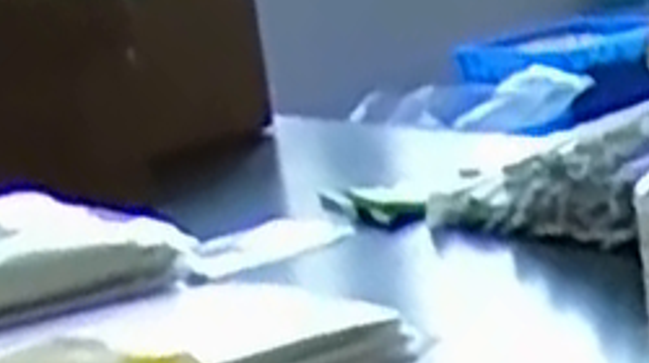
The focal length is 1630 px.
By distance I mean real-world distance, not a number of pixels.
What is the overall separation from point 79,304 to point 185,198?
0.886 m

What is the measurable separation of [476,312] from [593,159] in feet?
0.570

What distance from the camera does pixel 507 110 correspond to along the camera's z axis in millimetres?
2695

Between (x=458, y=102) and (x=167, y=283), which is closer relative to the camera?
(x=167, y=283)

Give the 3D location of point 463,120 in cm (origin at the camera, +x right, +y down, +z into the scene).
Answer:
(22.8, -10.1, 267.2)

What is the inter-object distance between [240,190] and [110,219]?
33.27 inches

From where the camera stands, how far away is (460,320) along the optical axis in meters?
1.295

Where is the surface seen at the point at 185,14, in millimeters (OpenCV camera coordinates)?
(-126, -152, 1517)

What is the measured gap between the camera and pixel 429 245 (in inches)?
52.14

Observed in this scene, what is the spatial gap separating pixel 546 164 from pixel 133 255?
1.441 feet

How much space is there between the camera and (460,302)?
1.298 m

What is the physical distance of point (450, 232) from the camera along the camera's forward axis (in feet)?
4.326

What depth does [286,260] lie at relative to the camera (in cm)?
138.4

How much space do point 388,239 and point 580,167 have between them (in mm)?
250

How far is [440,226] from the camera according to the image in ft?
4.339

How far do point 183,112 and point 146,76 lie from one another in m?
0.137

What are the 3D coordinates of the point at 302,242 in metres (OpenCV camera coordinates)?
(-0.019, 0.052, 1.396)

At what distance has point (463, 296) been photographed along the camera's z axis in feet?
4.256

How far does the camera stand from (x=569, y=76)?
2801 millimetres
